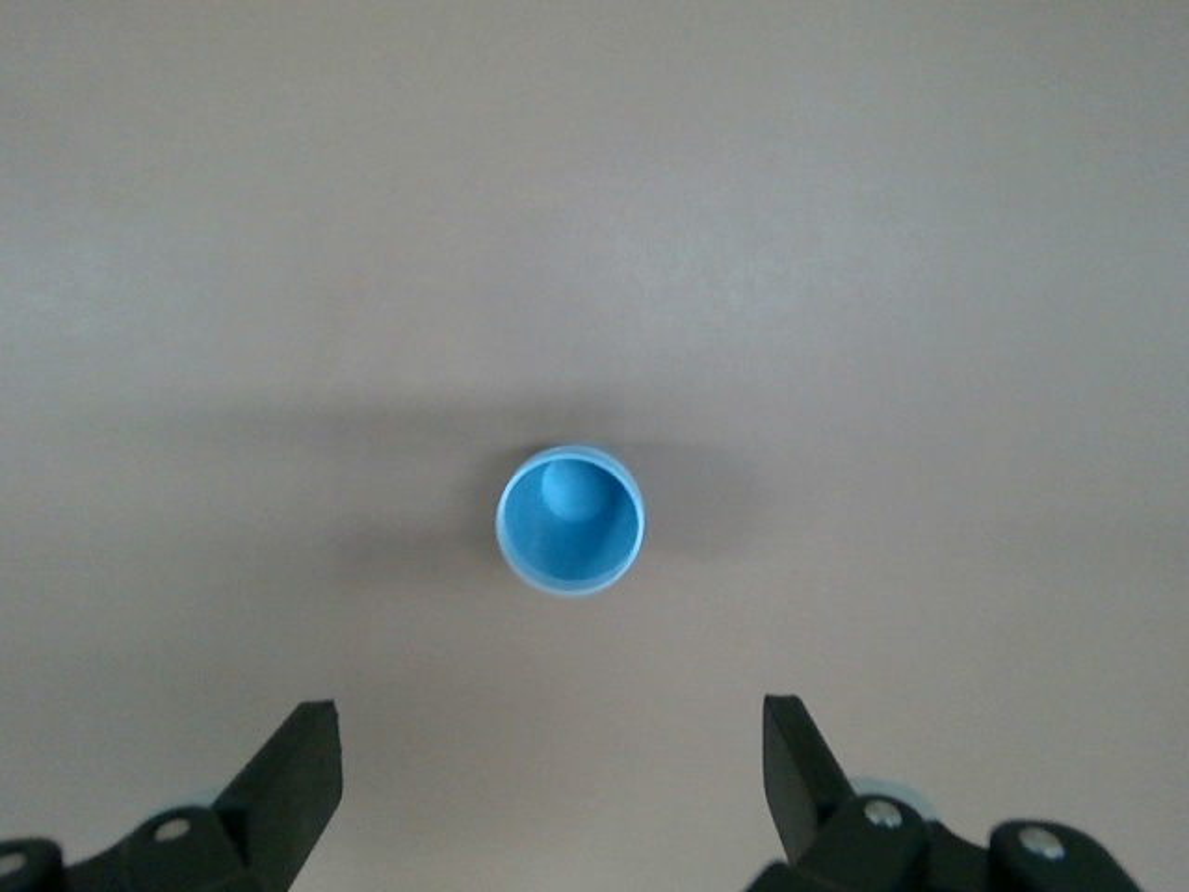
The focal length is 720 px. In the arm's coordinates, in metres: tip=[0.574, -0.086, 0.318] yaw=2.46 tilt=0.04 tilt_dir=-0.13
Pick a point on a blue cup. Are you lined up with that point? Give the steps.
Blue cup: pixel (571, 502)
Spot straight below the gripper: (592, 477)
Error right in the image ≈ -0.015 m
Error up in the image ≈ -0.017 m
Image right, in the arm's axes = (cos(yaw), sin(yaw)) = (cos(2.46), sin(2.46)) = (-0.777, 0.630)
Image up, in the arm's axes = (-sin(yaw), cos(yaw)) = (-0.630, -0.777)
Move = error right · image right + error up · image up = -0.015 · (-0.777, 0.630) + (-0.017) · (-0.630, -0.777) = (0.022, 0.004) m
Goal = tip + move = (0.574, -0.086) + (0.022, 0.004) = (0.596, -0.082) m
Distance to move = √(0.022² + 0.004²) = 0.022 m
Lined up (within 0.02 m)? 0.022 ≥ 0.02, so no
